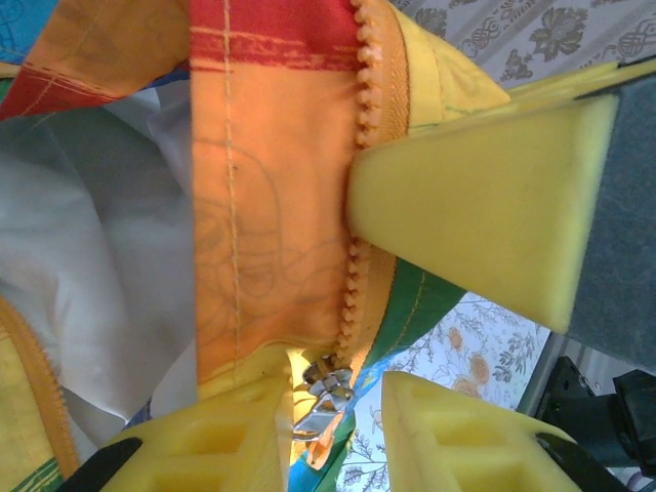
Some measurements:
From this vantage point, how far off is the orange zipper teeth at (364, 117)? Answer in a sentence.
The depth of the orange zipper teeth at (364, 117) is 68 mm.
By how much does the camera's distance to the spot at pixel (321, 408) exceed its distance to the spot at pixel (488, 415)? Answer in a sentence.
The spot at pixel (321, 408) sits deeper in the scene than the spot at pixel (488, 415), by 22 mm.
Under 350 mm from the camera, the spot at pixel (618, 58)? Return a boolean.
False
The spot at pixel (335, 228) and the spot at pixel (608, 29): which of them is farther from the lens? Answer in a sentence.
Between the spot at pixel (608, 29) and the spot at pixel (335, 228), the one that lies farther from the camera is the spot at pixel (608, 29).
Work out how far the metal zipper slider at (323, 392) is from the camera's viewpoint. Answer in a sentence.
In camera coordinates, the metal zipper slider at (323, 392) has a depth of 87 mm.
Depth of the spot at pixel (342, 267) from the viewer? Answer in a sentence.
The distance between the lens and the spot at pixel (342, 267) is 76 mm.
